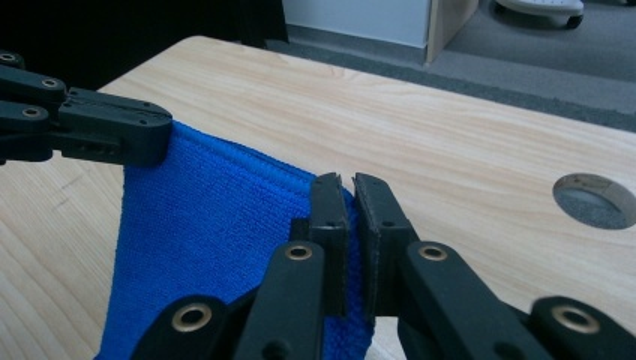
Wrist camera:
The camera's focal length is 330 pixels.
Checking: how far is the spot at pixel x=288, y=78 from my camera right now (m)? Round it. 0.39
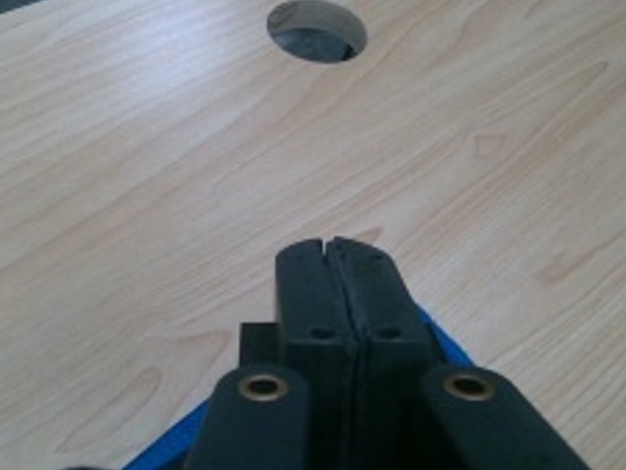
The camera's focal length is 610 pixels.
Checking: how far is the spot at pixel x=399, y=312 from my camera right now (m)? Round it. 0.09
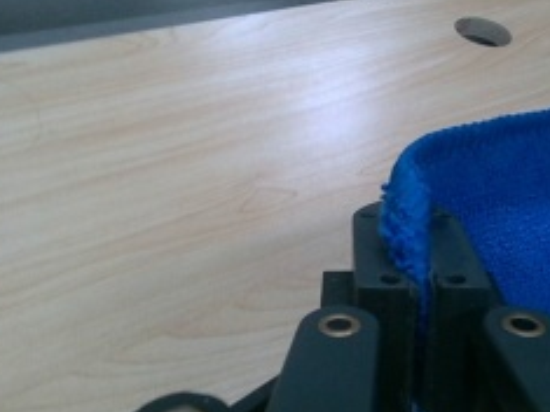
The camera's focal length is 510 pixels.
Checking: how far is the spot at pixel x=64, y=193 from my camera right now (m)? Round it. 0.27
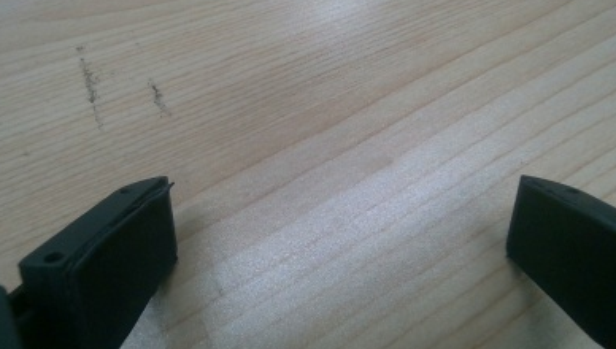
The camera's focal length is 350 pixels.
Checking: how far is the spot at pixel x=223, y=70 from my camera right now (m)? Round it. 0.13
